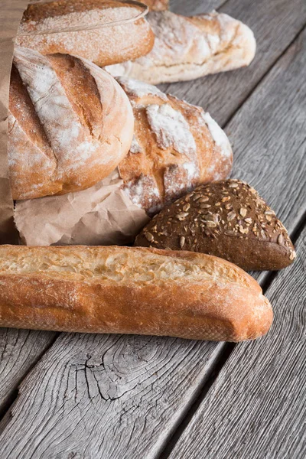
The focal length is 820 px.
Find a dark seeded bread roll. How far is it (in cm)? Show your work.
Position in the image: (223, 227)
Edges: (156, 216), (289, 238)
Size in the image = sqrt((289 - 156)^2 + (238 - 216)^2) = 135 px
Physical size ≈ 12.6 cm
Depth = focal length * physical size / size in the image = 820 * 12.6 / 135 = 76.5 cm
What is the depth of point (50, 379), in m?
0.691
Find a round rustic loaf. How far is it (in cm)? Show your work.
Position in the image: (63, 124)
Edges: (60, 193), (67, 55)
Size in the image = sqrt((67 - 60)^2 + (193 - 55)^2) = 138 px
Physical size ≈ 12.3 cm
Depth = focal length * physical size / size in the image = 820 * 12.3 / 138 = 73.1 cm
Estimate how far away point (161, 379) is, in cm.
69.6
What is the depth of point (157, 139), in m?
0.802
